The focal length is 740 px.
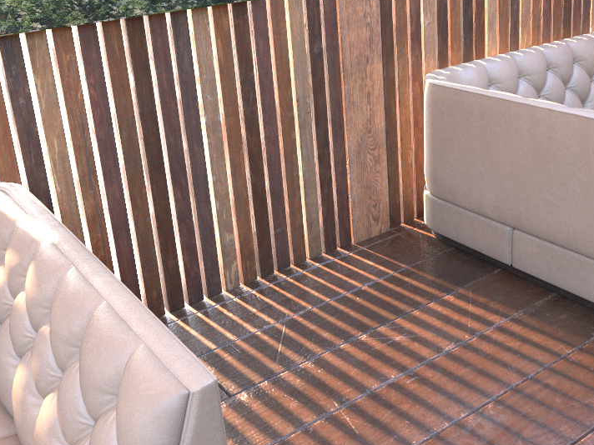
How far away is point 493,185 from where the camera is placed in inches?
133

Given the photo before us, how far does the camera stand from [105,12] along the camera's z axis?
2.80 meters

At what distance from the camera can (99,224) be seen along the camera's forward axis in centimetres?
313

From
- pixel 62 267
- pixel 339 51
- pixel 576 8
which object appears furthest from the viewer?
pixel 576 8

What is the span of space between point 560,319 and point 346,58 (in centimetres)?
155

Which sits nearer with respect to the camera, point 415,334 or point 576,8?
point 415,334

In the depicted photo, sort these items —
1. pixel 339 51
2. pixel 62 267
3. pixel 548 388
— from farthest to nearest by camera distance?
1. pixel 339 51
2. pixel 548 388
3. pixel 62 267

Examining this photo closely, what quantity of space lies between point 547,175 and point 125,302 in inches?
79.0

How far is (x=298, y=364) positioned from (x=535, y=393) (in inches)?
35.7

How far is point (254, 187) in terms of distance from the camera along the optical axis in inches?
138

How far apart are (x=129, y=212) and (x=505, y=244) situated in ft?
5.61

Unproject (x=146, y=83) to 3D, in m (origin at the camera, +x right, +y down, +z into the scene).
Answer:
(-0.62, -0.57, 3.05)

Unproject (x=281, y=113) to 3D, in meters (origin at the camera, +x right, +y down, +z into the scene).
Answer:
(-0.07, -0.51, 3.46)

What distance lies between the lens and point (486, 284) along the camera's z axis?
3428mm

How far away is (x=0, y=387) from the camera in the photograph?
7.71 feet

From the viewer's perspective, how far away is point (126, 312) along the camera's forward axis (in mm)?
1750

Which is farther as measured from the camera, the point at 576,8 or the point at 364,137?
the point at 576,8

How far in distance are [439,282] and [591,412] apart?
1042 millimetres

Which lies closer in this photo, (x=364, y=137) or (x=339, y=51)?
(x=339, y=51)

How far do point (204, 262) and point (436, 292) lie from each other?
3.53 feet

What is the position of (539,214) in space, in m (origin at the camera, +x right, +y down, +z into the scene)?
(1.06, -0.03, 3.20)

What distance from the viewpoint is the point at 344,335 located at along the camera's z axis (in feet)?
10.3

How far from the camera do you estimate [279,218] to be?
11.9 feet
